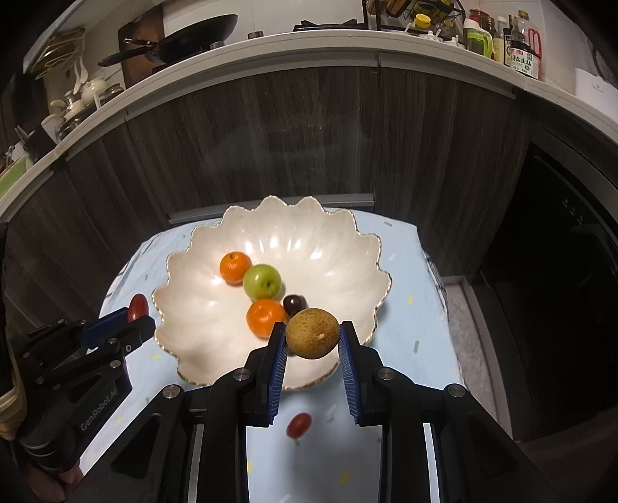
How wide should I open the fingers to get around the brown round fruit at [312, 334], in m?
0.025 m.

